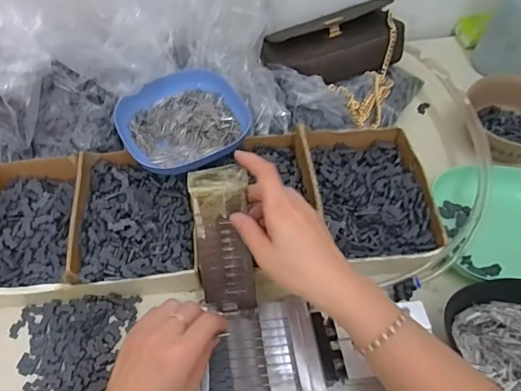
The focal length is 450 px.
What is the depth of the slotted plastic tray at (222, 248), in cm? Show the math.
Edge pixels: (215, 167), (232, 314)
Actual span ≈ 13.9 cm
Span in pixels = √((232 − 215)² + (314 − 167)²) = 148 px
Distance from the camera = focal length × actual span ÷ span in pixels = 450 × 13.9 ÷ 148 = 42.3 cm
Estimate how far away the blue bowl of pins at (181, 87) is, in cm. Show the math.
Edge pixels: (126, 151), (239, 95)
Actual span ≈ 15.0 cm
Span in pixels = √((239 − 126)² + (151 − 95)²) = 126 px
Distance from the camera = focal length × actual span ÷ span in pixels = 450 × 15.0 ÷ 126 = 53.6 cm
